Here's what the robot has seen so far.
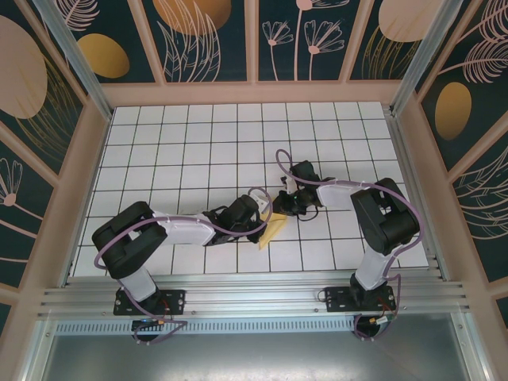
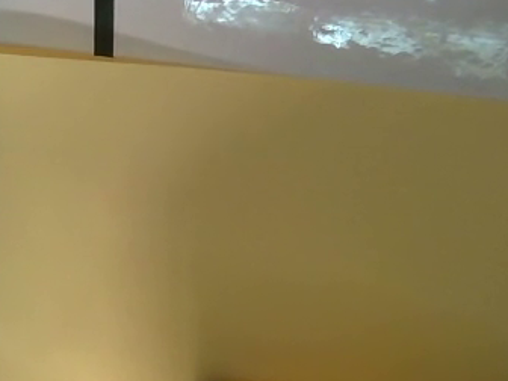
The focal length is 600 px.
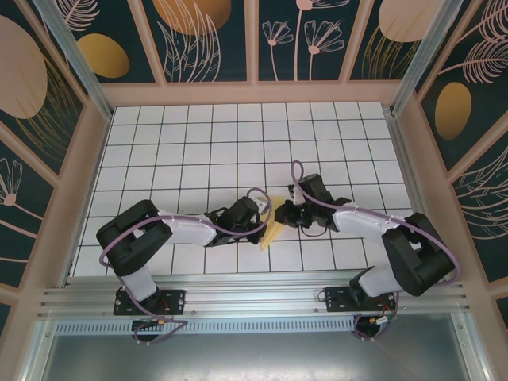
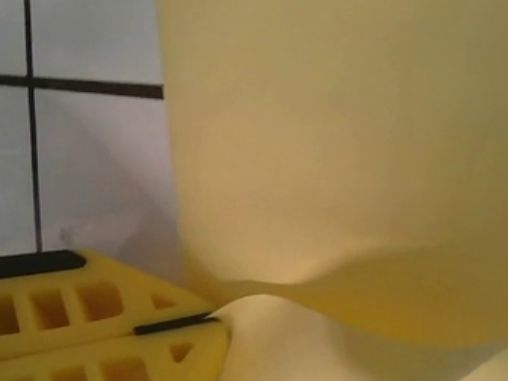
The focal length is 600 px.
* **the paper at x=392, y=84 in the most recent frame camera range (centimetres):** 11.6
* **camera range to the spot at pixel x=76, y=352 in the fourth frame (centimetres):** 12.8
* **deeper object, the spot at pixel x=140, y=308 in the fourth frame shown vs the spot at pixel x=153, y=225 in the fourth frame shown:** spot at pixel x=153, y=225 in the fourth frame shown
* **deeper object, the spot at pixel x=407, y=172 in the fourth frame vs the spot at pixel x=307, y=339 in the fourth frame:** spot at pixel x=307, y=339 in the fourth frame
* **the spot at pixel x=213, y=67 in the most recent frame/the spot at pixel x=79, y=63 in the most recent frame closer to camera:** spot at pixel x=213, y=67 in the most recent frame
